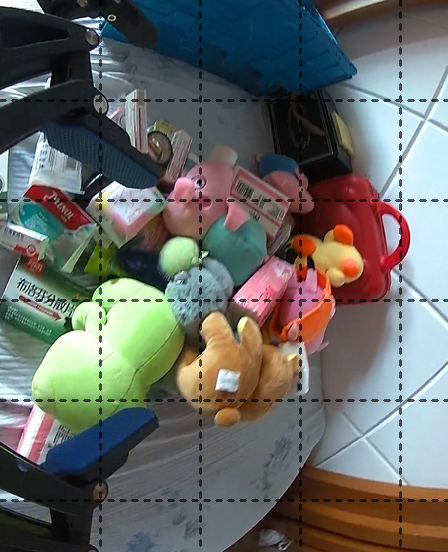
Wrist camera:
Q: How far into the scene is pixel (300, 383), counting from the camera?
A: Close to 40.2 centimetres.
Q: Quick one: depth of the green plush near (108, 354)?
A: The camera is 24.5 centimetres from the green plush near (108, 354).
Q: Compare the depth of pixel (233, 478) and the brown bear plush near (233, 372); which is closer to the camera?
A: The brown bear plush near (233, 372) is closer to the camera.
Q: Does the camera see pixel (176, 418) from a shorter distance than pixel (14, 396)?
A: nope
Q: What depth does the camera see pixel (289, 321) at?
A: About 41.8 centimetres.
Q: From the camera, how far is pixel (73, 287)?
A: Approximately 31.0 centimetres.
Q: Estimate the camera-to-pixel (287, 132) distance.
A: Approximately 68.7 centimetres.
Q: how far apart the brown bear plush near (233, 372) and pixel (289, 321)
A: roughly 18.1 centimetres
